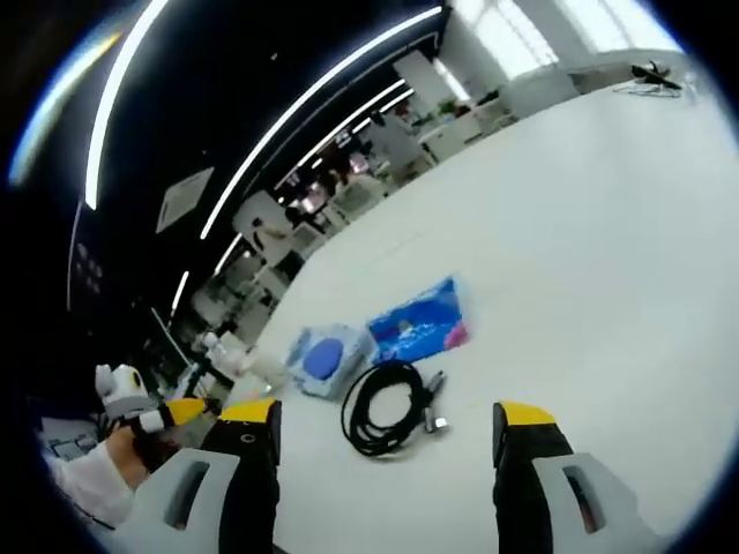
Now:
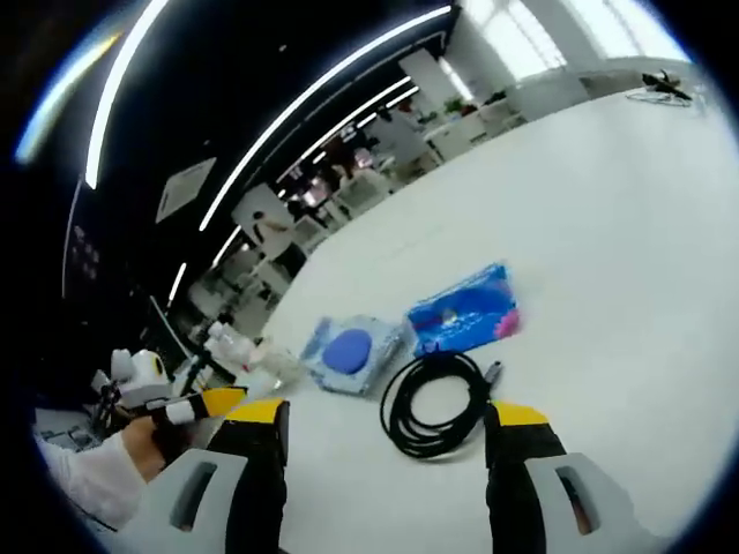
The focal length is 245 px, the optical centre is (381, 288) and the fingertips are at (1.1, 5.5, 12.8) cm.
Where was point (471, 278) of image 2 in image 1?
[426, 292]
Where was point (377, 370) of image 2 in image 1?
[344, 376]
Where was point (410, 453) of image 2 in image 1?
[365, 452]
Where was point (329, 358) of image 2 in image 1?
[308, 364]
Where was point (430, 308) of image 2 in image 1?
[388, 320]
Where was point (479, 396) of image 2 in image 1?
[418, 403]
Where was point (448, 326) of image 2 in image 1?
[404, 336]
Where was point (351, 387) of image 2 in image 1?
[323, 391]
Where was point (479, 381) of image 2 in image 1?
[420, 390]
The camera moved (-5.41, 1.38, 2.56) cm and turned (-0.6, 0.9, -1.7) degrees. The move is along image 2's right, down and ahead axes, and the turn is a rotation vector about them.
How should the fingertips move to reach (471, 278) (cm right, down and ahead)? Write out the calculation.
In image 1: (426, 292)
Lens distortion: too large to triangulate
Estimated depth ≈ 30.8 cm
Right of the camera ≈ 11.9 cm
Down from the camera ≈ -1.3 cm
Offset = (right, down, depth) − fingertips = (11.9, -1.3, 30.8) − (1.1, 5.5, 12.8) = (10.8, -6.8, 18.0) cm
Would closing now pinch that exact spot? no
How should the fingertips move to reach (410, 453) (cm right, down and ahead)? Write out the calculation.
In image 1: (365, 452)
Lens distortion: too large to triangulate
Estimated depth ≈ 18.1 cm
Right of the camera ≈ 2.5 cm
Down from the camera ≈ 14.6 cm
Offset = (right, down, depth) − fingertips = (2.5, 14.6, 18.1) − (1.1, 5.5, 12.8) = (1.4, 9.1, 5.3) cm
Would closing now pinch that exact spot? no
